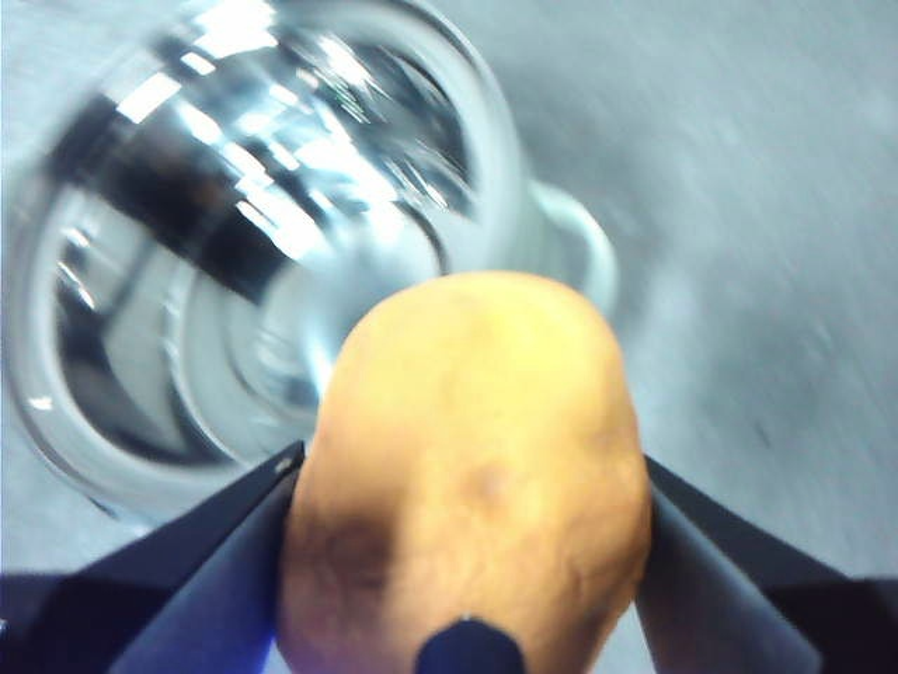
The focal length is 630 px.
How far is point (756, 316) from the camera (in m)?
0.319
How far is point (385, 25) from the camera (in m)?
0.264
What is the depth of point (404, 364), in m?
0.090
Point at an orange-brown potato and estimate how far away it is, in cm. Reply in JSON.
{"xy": [472, 483], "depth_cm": 8.1}
